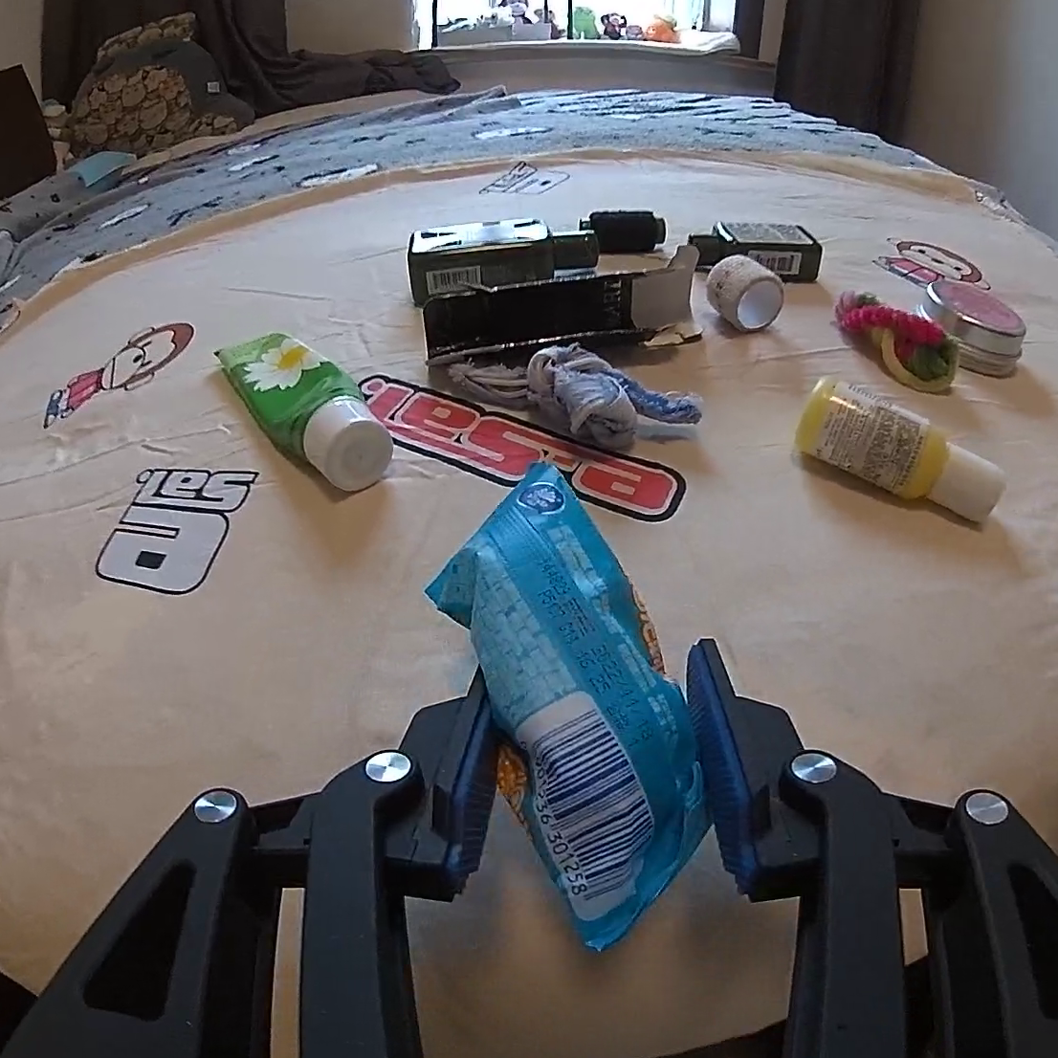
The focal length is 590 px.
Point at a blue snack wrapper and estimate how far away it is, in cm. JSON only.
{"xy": [615, 814], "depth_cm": 8.2}
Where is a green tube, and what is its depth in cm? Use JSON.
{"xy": [307, 404], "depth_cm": 20.6}
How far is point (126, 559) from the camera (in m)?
0.171
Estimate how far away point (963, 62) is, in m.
1.110
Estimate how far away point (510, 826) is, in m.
0.125
